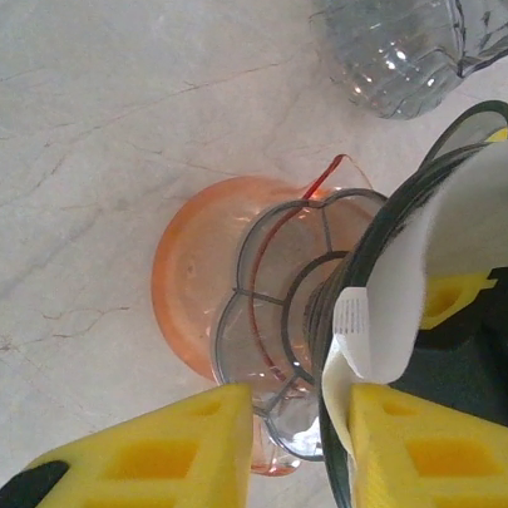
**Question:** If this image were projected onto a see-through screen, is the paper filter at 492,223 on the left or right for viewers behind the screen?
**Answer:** left

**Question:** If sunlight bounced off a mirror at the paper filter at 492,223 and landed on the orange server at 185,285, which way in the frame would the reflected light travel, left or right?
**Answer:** left

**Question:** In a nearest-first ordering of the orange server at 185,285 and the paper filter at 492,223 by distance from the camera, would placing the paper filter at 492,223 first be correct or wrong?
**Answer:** correct

